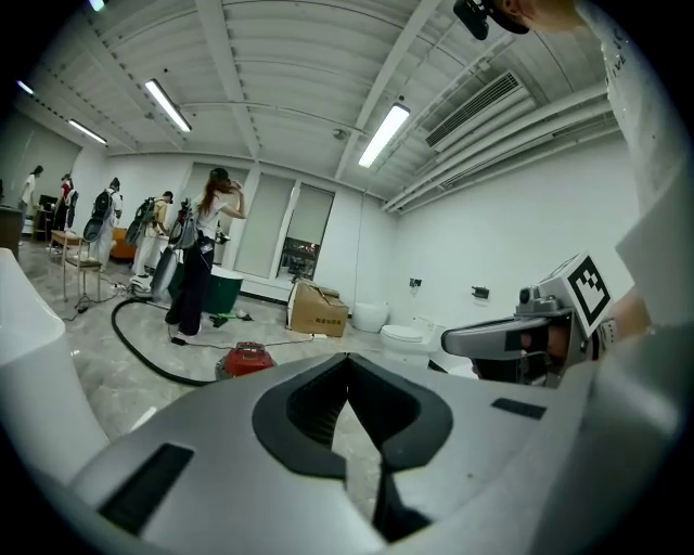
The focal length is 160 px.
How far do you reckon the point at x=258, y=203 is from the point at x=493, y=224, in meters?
It's about 4.016 meters.
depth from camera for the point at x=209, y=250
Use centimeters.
The camera is 113.9 centimeters from the point at x=209, y=250.
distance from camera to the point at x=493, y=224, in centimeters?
It's about 143.5 centimeters away.
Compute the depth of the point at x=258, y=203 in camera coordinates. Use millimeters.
Close to 3084 millimeters.
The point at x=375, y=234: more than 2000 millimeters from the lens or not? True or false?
true
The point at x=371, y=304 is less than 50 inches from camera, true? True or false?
false
